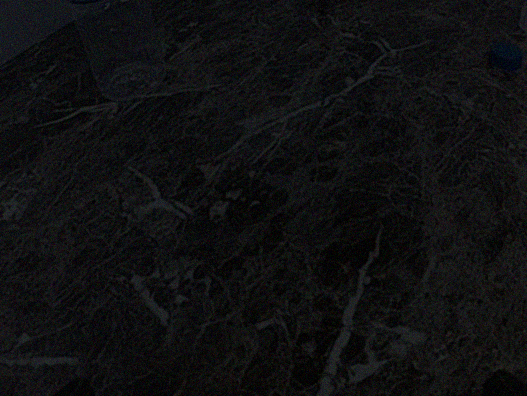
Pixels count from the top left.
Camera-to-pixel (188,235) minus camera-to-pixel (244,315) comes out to four centimetres.
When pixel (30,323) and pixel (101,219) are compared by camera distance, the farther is pixel (101,219).
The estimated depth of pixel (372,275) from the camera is twenty-four centimetres.
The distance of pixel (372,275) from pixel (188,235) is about eleven centimetres.
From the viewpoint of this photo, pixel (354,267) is twenty-four centimetres away.
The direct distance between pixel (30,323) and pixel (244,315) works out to thirteen centimetres.
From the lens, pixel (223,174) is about thirty centimetres away.
